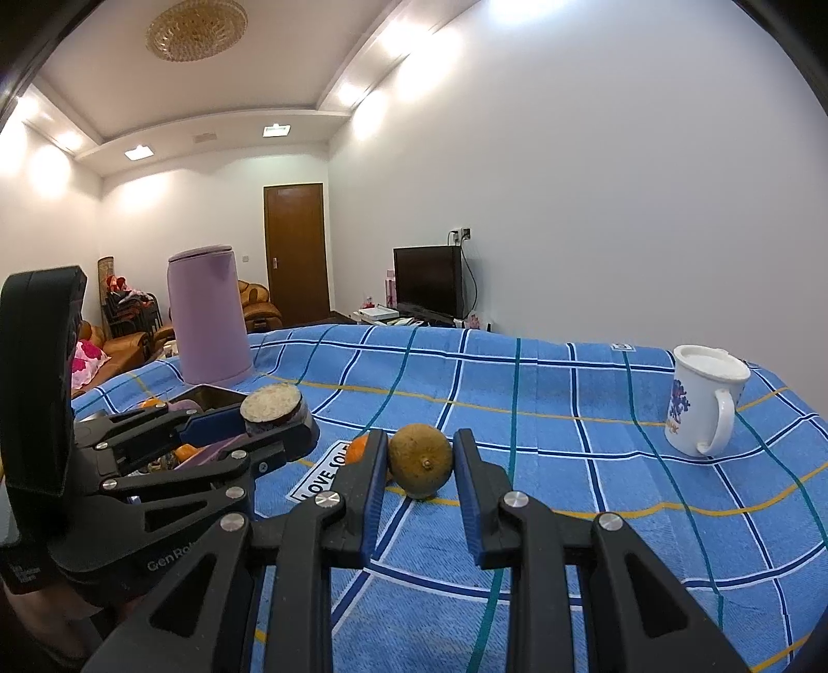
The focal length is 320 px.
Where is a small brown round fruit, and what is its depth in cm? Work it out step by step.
Location: (420, 458)
Opposite edges: (397, 431), (442, 485)
Span in pixels = √((442 − 397)² + (485 − 431)²) = 70 px
True span ≈ 2.6 cm
Distance from the camera = focal length × true span / span in pixels = 320 × 2.6 / 70 = 11.9 cm
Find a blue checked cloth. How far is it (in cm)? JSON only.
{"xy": [570, 417], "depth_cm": 33.5}
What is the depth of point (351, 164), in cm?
320.9
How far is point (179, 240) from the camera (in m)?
3.183
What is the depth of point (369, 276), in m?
3.235
